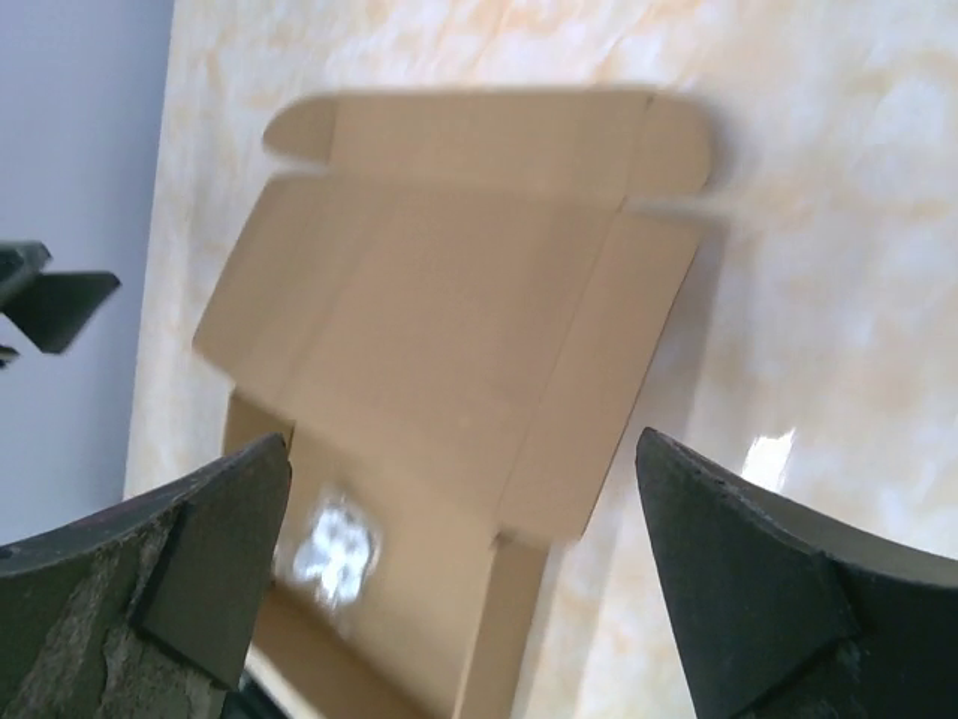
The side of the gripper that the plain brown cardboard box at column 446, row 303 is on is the left.
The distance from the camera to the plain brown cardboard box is 35 centimeters.
